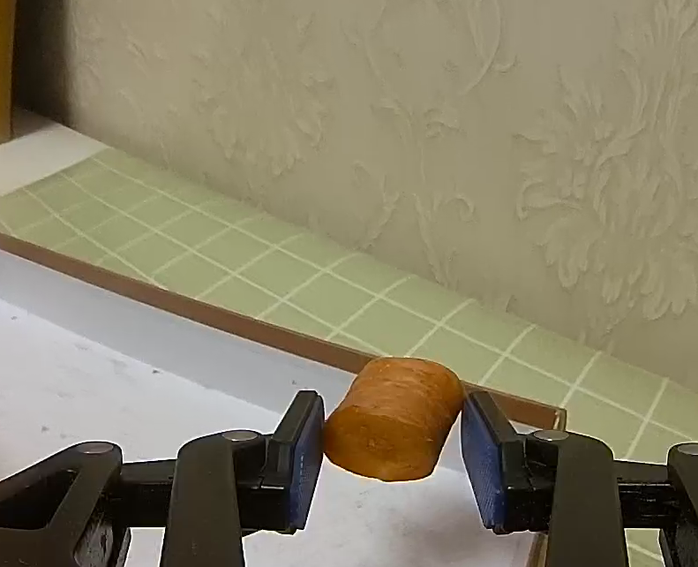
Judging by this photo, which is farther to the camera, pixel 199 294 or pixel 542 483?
pixel 199 294

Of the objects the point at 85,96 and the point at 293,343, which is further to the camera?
the point at 85,96

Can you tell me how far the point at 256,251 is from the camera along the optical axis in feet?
1.27

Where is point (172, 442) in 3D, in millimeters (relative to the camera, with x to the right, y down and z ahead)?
(-73, 66, 262)

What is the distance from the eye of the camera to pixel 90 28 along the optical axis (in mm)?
541

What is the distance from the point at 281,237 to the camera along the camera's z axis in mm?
403

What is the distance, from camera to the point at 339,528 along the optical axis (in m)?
0.23

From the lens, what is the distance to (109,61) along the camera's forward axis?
53.8 cm

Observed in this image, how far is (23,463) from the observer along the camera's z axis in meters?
0.24

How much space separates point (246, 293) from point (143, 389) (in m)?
0.09

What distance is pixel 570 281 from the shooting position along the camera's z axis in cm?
34.6

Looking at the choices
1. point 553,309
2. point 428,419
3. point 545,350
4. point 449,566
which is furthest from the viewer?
point 553,309

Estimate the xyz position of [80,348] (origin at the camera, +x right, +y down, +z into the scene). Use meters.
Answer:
(-0.134, 0.033, 0.309)

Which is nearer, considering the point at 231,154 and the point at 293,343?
the point at 293,343

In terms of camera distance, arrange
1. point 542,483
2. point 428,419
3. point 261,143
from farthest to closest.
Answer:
point 261,143
point 428,419
point 542,483

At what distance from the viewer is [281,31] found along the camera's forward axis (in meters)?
0.40

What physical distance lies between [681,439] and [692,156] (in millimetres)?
132

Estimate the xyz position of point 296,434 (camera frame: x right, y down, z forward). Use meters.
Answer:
(-0.009, 0.026, 0.112)

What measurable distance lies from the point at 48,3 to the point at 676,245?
1.981 ft

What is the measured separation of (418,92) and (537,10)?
0.286 feet

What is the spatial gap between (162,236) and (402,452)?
31.0cm

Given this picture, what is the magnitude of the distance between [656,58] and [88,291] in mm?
288

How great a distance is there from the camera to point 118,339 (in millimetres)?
305
